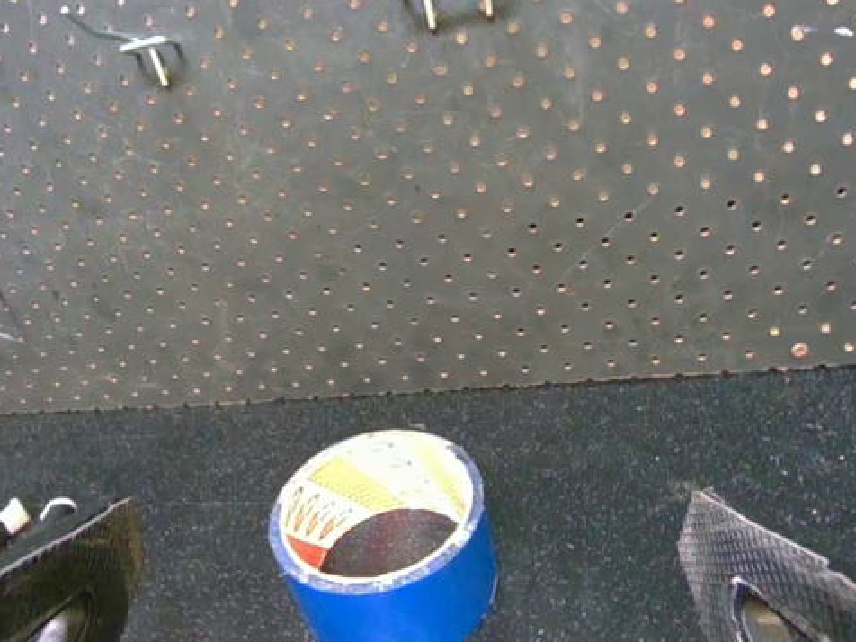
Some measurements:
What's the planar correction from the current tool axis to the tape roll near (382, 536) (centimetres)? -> left by 1.8; down by 16.0
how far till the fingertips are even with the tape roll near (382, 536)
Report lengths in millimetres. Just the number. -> 136
